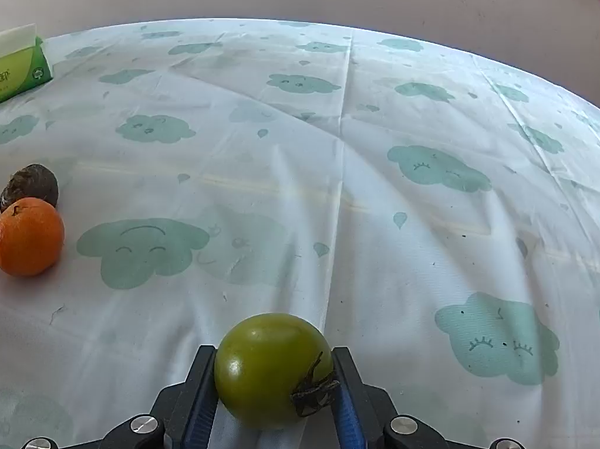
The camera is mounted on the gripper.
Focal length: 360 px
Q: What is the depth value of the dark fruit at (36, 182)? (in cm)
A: 17.2cm
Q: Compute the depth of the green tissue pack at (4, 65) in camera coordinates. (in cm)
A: 30.0cm
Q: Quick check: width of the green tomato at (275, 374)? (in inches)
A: 1.4in
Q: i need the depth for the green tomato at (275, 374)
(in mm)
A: 97mm
